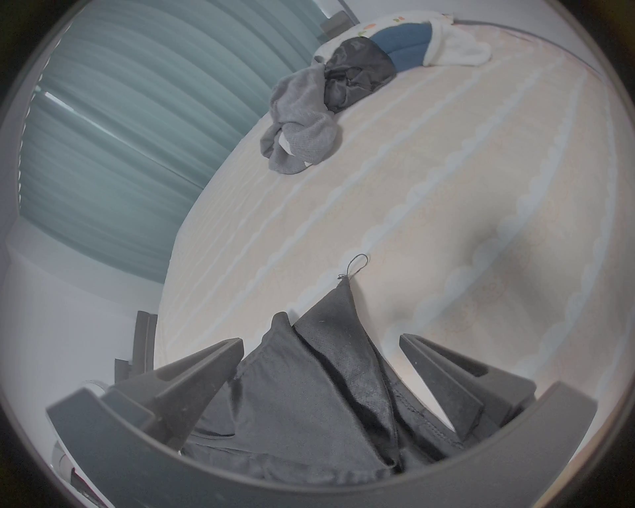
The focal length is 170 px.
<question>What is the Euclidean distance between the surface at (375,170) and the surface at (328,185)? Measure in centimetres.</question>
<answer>6.4 cm</answer>
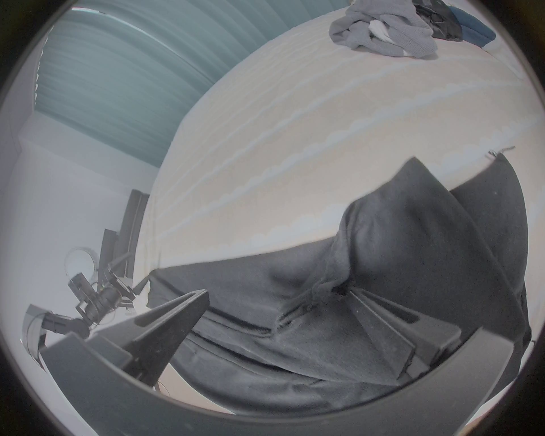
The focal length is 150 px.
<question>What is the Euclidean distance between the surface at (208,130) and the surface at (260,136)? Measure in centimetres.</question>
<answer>28.4 cm</answer>
